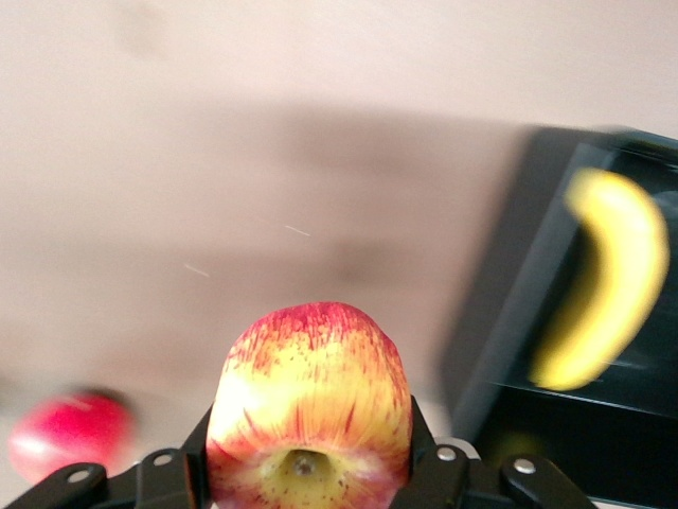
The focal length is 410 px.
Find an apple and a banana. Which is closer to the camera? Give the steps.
Apple: pixel (309, 429), depth ≈ 11.3 cm
Banana: pixel (610, 299), depth ≈ 30.0 cm
Comparison: 11.3 < 30.0
Closer to the camera: apple
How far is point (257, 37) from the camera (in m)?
0.258
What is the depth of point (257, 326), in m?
0.142
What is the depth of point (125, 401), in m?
0.385
